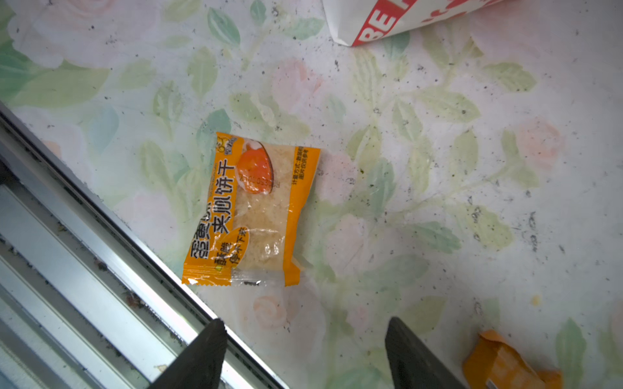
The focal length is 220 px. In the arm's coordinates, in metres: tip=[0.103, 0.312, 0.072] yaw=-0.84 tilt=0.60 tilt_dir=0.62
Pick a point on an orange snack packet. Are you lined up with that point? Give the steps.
Orange snack packet: at (496, 368)
Going straight down, the gripper lands at: (296, 292)
Gap right in the image ≈ 0.135 m
Gap up in the image ≈ -0.046 m
Image right, in the arm's axes = (cos(yaw), sin(yaw)) = (cos(-0.84), sin(-0.84)) = (0.667, -0.745)
Image up, in the arm's axes = (-sin(yaw), cos(yaw)) = (0.745, 0.667)
Move = gap right × image right + gap up × image up = 0.135 × (0.667, -0.745) + (-0.046) × (0.745, 0.667) = (0.056, -0.131) m
Target = tip + move = (0.103, 0.312) + (0.056, -0.131) = (0.159, 0.181) m
Distance to move = √(0.056² + (-0.131)²) = 0.142 m
Lined up (within 0.02 m)? 0.142 ≥ 0.02, so no
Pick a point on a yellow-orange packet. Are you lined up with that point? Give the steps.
Yellow-orange packet: at (241, 250)
Going straight down, the gripper lands at: (296, 292)
Gap right in the image ≈ -0.037 m
Gap up in the image ≈ 0.029 m
Image right, in the arm's axes = (cos(yaw), sin(yaw)) = (cos(-0.84), sin(-0.84)) = (0.667, -0.745)
Image up, in the arm's axes = (-sin(yaw), cos(yaw)) = (0.745, 0.667)
Move = gap right × image right + gap up × image up = -0.037 × (0.667, -0.745) + 0.029 × (0.745, 0.667) = (-0.003, 0.047) m
Target = tip + move = (0.103, 0.312) + (-0.003, 0.047) = (0.100, 0.359) m
Distance to move = √((-0.003)² + 0.047²) = 0.047 m
Lined up (within 0.02 m)? 0.047 ≥ 0.02, so no
